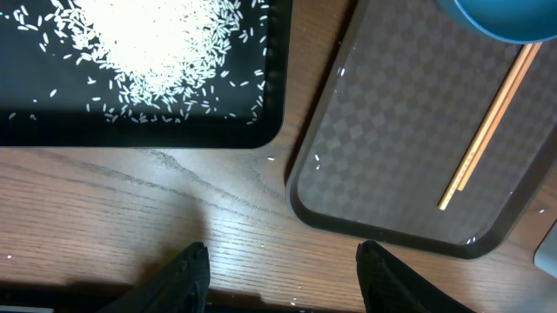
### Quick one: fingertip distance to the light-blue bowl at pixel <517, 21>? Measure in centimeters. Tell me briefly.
Something like 29.6 centimeters.

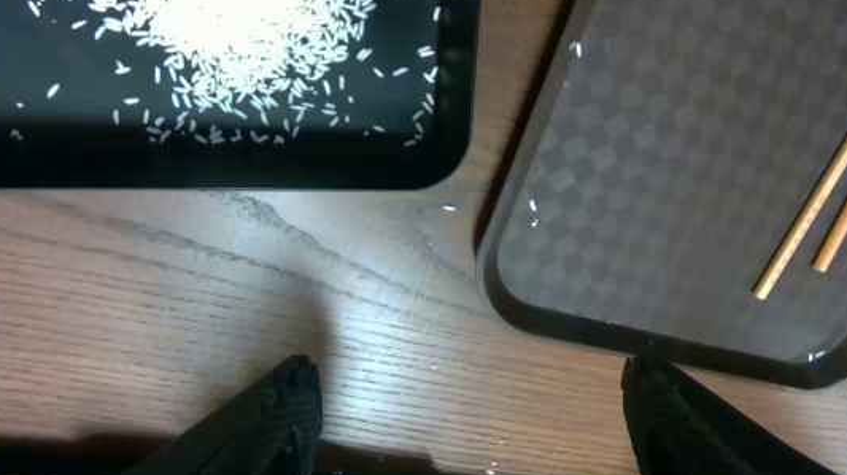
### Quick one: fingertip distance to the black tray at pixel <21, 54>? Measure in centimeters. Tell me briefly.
Something like 22.9 centimeters.

